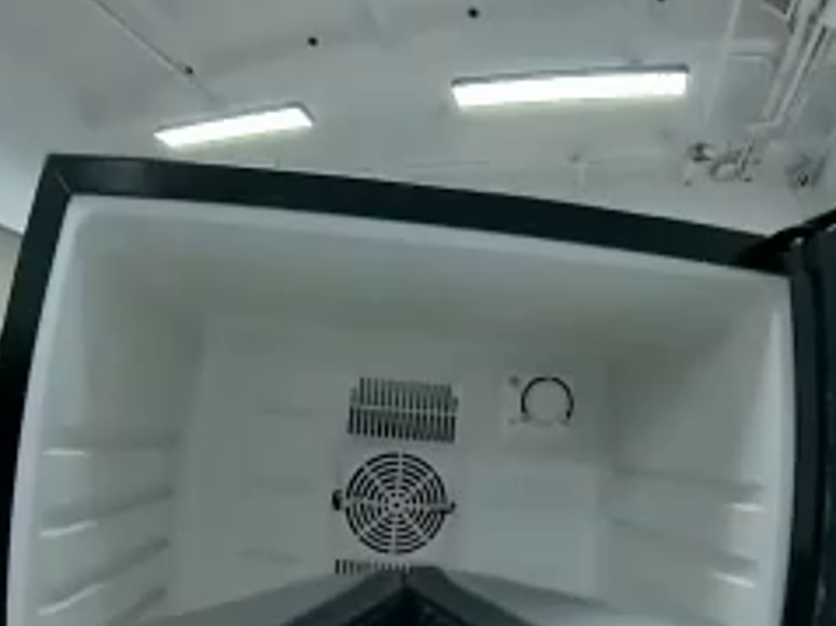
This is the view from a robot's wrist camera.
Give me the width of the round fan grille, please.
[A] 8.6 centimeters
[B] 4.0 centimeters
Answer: [A]
